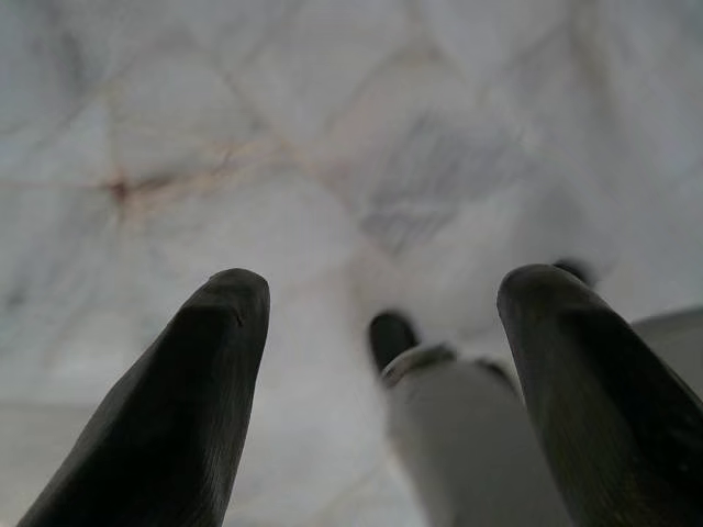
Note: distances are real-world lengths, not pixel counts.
[INFO] distance between the spot at x=419, y=326 and the spot at x=60, y=323: 52.5 cm
[INFO] estimated depth of the spot at x=419, y=326: 63.7 cm
[INFO] est. distance the spot at x=466, y=113 to the spot at x=387, y=221: 19.0 cm
[INFO] depth to the spot at x=236, y=286: 8.6 cm
[INFO] estimated depth of the spot at x=499, y=239: 63.4 cm
